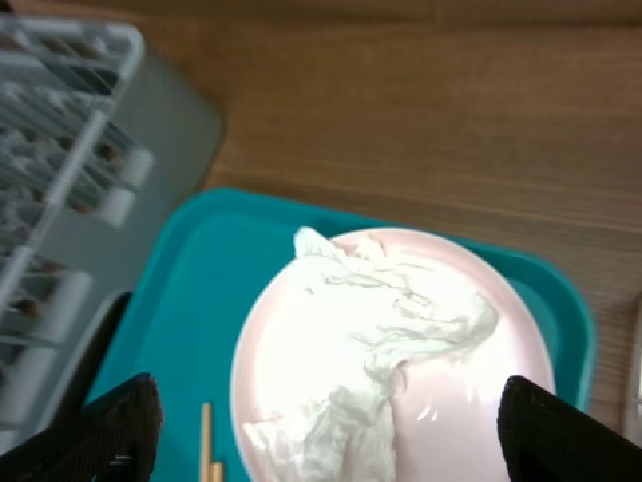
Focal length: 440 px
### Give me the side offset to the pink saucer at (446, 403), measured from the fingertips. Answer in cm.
From here, 6.8cm right.

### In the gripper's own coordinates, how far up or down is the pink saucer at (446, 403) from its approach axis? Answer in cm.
Move 12.1cm down.

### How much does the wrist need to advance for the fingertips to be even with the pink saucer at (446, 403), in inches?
It's 4.7in.

